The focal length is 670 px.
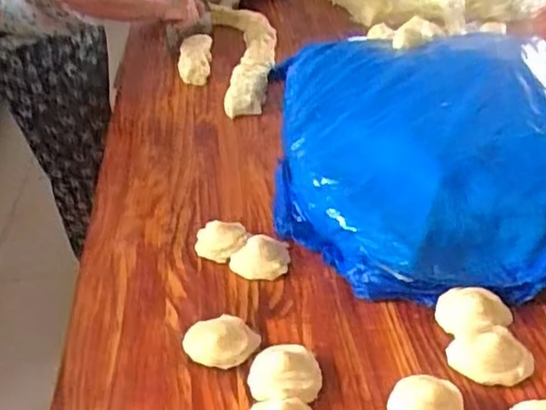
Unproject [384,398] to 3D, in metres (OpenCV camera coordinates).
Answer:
(0.128, 0.220, 0.758)

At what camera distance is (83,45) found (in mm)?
1499

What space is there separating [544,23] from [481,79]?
61.0 cm

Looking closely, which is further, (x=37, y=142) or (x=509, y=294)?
(x=37, y=142)

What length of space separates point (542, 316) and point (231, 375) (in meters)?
0.408

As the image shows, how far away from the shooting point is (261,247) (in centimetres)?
93.1

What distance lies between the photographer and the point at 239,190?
1120 mm

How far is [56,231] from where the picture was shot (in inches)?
77.25

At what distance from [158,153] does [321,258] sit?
467 millimetres

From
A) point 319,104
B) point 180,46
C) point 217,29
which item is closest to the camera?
point 319,104

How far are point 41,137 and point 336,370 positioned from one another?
1.143 metres

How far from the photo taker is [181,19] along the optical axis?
1.481 metres

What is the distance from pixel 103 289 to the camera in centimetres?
96.7

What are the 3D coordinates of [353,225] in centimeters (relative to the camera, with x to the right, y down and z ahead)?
(10.9, 2.7, 89.9)

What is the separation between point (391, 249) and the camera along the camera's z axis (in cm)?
84.7

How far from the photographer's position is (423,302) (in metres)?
0.871

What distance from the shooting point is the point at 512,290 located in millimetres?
845

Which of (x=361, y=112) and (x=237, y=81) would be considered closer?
(x=361, y=112)

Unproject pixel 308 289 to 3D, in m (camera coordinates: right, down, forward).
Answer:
(0.048, 0.114, 0.899)

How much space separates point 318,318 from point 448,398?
20.9 centimetres

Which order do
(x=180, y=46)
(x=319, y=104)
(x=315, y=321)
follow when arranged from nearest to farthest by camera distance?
(x=315, y=321) < (x=319, y=104) < (x=180, y=46)

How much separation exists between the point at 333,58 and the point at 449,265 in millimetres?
568

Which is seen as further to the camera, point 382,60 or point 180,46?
point 180,46
